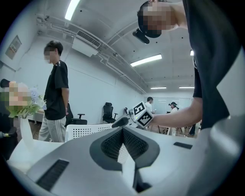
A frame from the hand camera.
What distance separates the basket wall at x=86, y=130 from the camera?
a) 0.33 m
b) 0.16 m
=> a) 0.33 m
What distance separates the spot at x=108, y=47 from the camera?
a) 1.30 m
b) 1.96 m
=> b) 1.96 m
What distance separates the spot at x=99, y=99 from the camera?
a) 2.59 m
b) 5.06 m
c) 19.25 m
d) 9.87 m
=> a) 2.59 m
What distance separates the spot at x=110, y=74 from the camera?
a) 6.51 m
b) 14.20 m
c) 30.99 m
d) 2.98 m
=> d) 2.98 m
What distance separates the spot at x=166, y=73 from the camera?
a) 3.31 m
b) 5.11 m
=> a) 3.31 m
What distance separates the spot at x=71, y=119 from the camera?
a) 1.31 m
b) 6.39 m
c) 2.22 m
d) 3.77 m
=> a) 1.31 m
